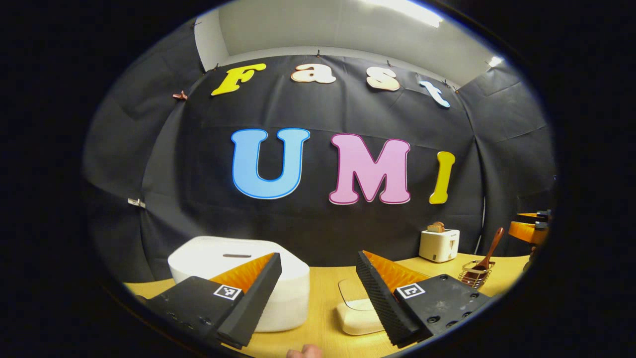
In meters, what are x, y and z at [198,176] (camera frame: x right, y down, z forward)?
(-0.528, -0.036, 0.560)

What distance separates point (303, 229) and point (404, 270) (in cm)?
53.5

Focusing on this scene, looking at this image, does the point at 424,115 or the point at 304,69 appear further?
the point at 304,69

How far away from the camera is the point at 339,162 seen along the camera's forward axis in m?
0.593

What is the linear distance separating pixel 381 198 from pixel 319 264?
16.07 inches

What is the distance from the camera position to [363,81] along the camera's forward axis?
2.172 ft

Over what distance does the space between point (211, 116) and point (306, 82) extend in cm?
52.0

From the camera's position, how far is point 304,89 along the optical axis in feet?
2.129

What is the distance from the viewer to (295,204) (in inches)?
23.15

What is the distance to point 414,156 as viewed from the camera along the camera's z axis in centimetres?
59.5

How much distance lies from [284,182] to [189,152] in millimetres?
519

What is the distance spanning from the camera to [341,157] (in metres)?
0.590

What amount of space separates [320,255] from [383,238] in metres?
0.282

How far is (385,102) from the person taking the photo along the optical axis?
640 mm

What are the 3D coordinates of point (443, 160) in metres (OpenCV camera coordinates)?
(0.604, -0.128, 0.579)

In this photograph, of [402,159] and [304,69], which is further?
[304,69]

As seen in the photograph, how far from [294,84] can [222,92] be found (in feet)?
1.382

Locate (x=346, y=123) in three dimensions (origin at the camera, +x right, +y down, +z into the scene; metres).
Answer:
(0.117, -0.288, 0.611)

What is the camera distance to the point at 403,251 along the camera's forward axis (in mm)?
610

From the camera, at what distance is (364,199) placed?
1.962 ft

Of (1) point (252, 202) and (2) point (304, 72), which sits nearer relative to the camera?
(1) point (252, 202)
